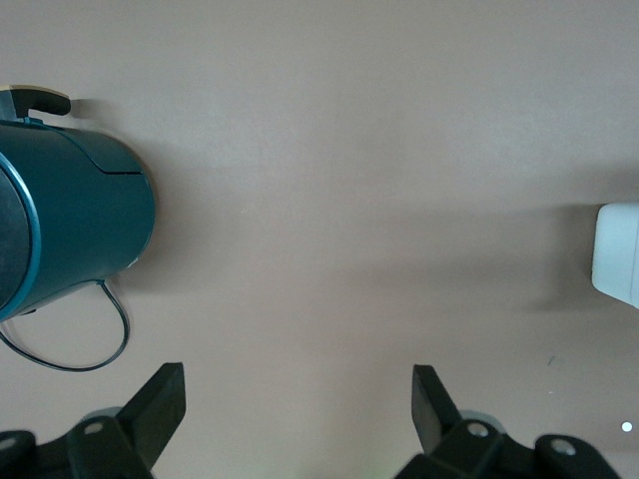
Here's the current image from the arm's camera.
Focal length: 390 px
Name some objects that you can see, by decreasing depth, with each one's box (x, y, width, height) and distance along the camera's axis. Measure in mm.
1. white plastic box: [592, 203, 47, 104]; 557 mm
2. teal cylindrical speaker: [0, 86, 155, 235]; 418 mm

